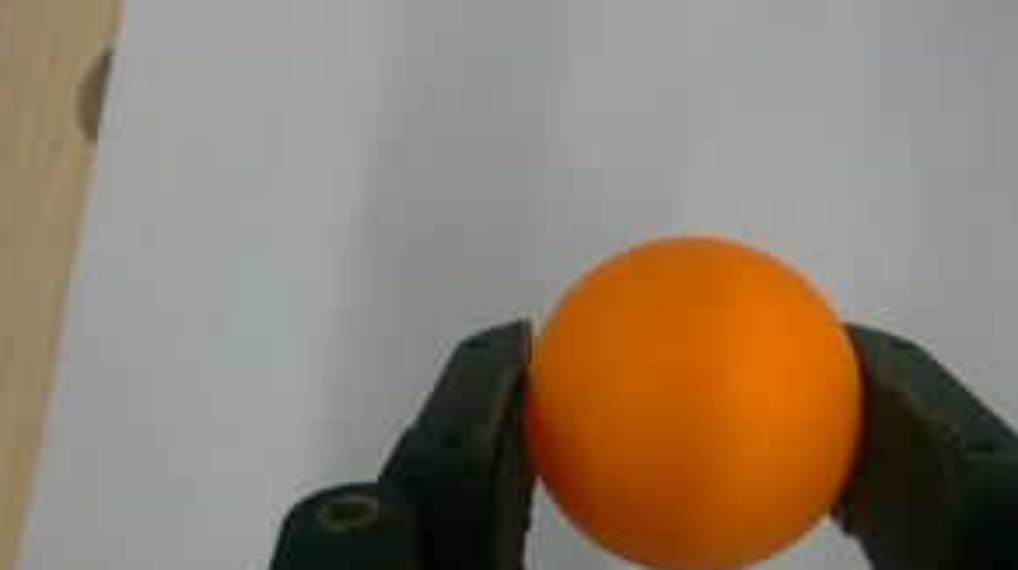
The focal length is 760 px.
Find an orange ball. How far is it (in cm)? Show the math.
Location: (694, 379)
Opposite edges: (526, 405), (862, 405)
Span in the image = 862 - 526 = 336 px
Physical span ≈ 3.5 cm
Depth = focal length · physical span / span in the image = 760 · 3.5 / 336 = 7.9 cm
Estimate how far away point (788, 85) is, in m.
0.255
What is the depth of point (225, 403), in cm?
29.0
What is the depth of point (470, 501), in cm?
6.6
